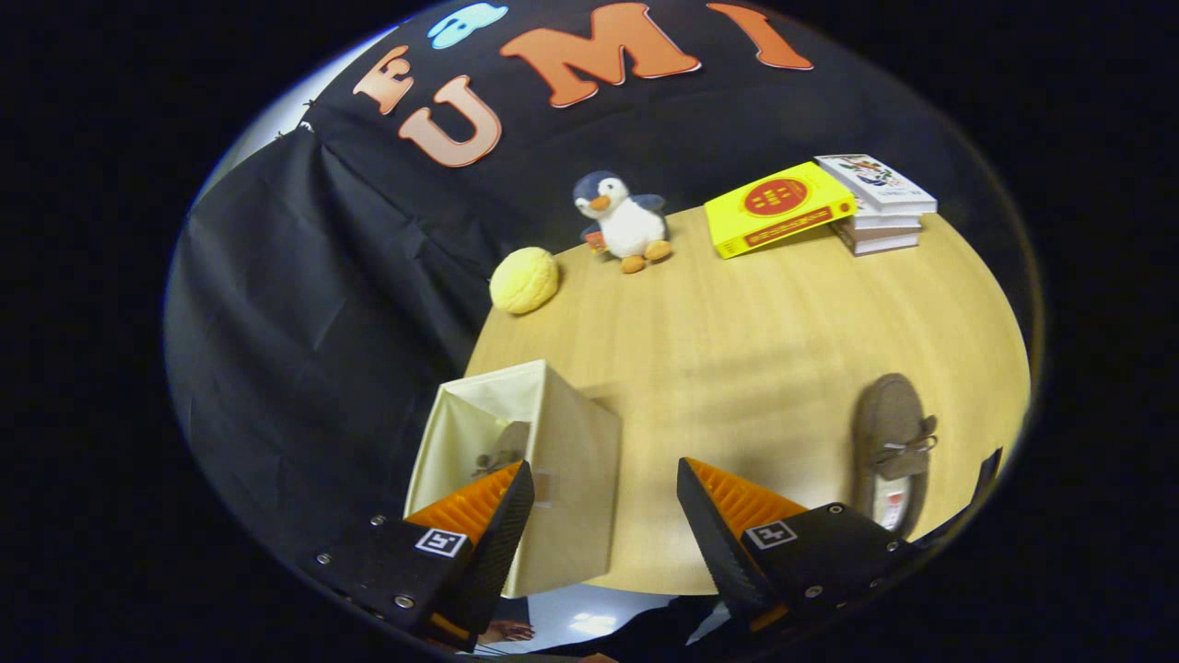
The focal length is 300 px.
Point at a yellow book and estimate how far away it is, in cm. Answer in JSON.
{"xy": [777, 207], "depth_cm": 37.3}
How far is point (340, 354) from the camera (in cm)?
65.1
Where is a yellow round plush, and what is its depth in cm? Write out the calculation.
Position in the image: (522, 280)
Edge pixels: (489, 289), (560, 273)
Apparent size = sqrt((560 - 489)**2 + (289 - 273)**2) = 73 px
Actual size ~ 15.3 cm
Distance = focal length * actual size / apparent size = 300 * 15.3 / 73 = 62.9 cm
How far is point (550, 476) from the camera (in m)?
0.22
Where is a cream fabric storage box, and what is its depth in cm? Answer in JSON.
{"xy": [561, 460], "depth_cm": 24.0}
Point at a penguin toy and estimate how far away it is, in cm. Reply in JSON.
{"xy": [622, 221], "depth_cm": 49.8}
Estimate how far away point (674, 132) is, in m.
0.47
